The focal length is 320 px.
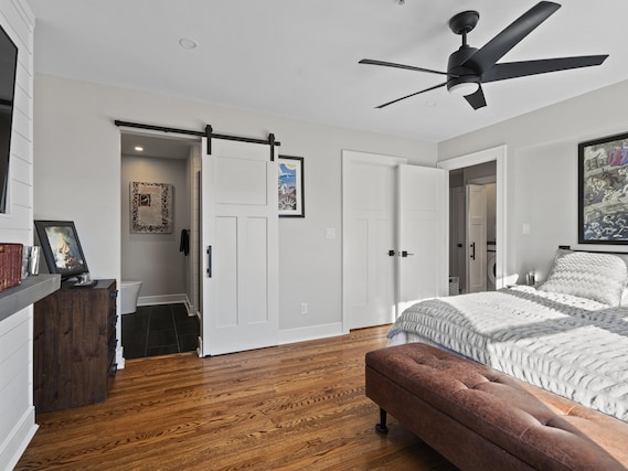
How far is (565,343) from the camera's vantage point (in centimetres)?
151

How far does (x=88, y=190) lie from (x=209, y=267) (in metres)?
1.19

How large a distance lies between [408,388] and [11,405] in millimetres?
2023

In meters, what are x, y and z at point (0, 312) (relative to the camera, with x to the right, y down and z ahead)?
(-1.07, 0.26, 1.09)

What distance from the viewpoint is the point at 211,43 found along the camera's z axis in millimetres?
2175

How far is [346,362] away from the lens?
9.65 ft

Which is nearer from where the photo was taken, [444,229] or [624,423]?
[624,423]

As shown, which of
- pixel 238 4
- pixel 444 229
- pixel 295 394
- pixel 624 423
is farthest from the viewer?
pixel 444 229

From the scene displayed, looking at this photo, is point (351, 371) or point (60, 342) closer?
point (60, 342)

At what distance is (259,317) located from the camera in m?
3.31

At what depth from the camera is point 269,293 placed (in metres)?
3.35

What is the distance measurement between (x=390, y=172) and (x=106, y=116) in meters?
3.12

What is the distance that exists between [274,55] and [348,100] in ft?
3.28

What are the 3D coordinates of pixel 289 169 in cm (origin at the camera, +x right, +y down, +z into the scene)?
(-27, -72, 352)

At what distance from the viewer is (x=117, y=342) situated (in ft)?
9.04

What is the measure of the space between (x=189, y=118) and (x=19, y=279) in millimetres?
2138

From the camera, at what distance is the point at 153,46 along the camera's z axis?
7.26ft

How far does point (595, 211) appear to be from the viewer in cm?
293

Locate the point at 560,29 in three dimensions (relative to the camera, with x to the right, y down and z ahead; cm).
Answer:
(152, -128, 201)

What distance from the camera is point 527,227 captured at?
3.45 metres

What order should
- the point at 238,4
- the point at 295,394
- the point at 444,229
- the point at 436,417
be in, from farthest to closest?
the point at 444,229
the point at 295,394
the point at 238,4
the point at 436,417

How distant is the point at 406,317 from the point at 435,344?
305mm
